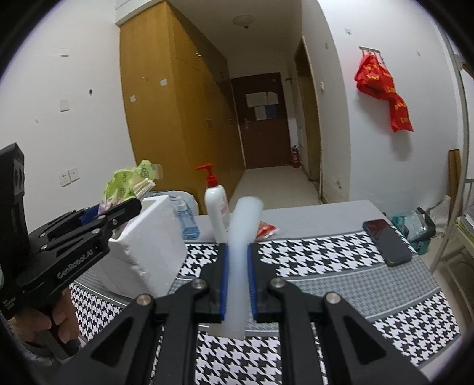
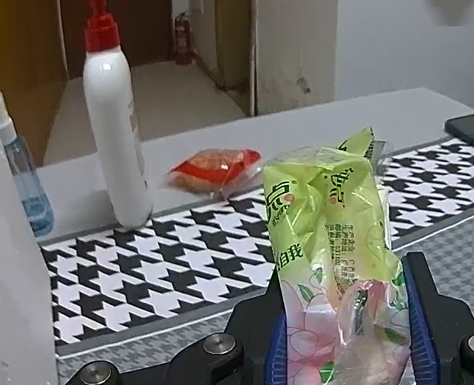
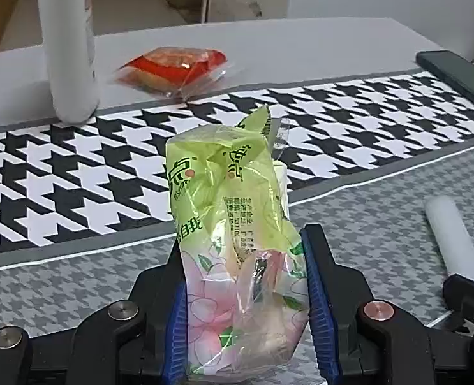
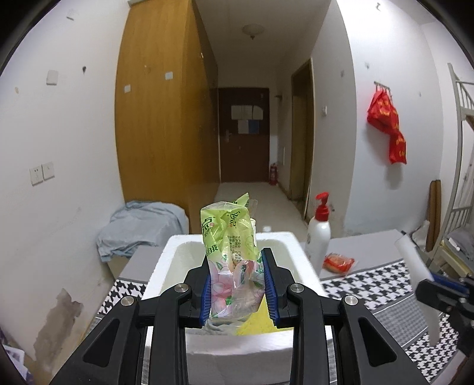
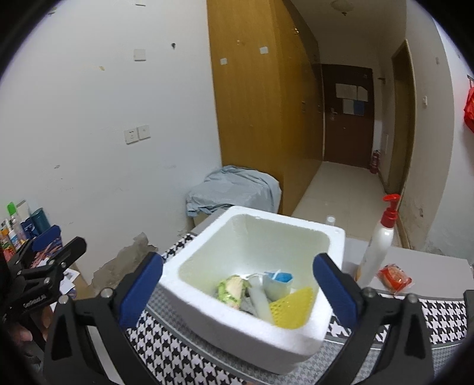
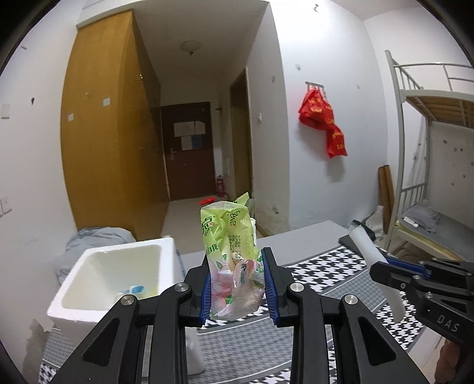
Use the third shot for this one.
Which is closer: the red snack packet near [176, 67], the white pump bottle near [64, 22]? Closer: the white pump bottle
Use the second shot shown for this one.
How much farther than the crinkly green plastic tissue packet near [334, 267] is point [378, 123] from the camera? Roughly 0.392 metres farther from the camera.
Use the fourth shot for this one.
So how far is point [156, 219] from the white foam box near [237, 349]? ~1.201 metres
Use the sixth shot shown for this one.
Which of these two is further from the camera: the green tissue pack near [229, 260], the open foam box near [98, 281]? The open foam box sits farther back.
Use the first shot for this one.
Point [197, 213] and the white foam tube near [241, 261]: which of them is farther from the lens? That would be point [197, 213].
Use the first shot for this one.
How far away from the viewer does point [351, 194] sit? Roughly 1.220 metres from the viewpoint.
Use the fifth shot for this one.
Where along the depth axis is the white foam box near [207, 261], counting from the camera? Approximately 0.232 metres.
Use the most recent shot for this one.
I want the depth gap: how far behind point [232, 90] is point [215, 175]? Close to 1.506 metres.
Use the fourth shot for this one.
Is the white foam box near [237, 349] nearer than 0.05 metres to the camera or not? No
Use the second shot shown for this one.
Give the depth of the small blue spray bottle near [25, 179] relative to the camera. Looks like 0.343 metres.
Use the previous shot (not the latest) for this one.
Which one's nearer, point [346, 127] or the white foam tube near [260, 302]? The closer one is the white foam tube near [260, 302].
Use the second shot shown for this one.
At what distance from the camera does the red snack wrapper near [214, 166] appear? About 0.395 metres.
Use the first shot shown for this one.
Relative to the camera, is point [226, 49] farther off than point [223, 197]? Yes
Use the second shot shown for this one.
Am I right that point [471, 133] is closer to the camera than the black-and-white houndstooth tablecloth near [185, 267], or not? No
